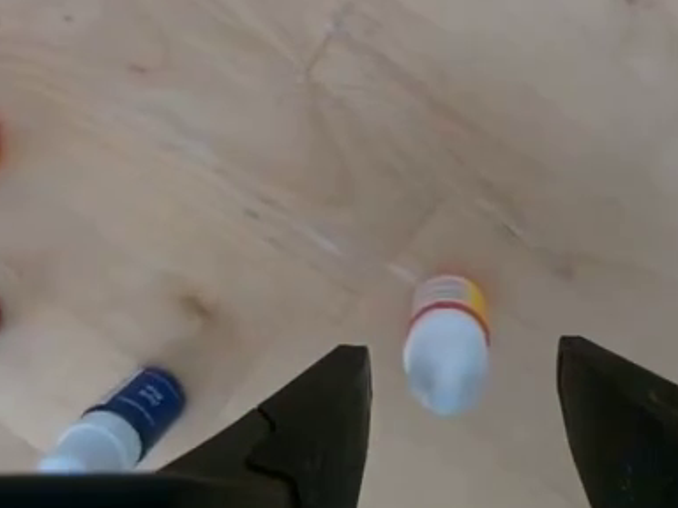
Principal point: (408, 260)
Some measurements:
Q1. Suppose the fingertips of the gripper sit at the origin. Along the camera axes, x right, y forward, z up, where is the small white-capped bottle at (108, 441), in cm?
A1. -8.2, 2.6, -2.5

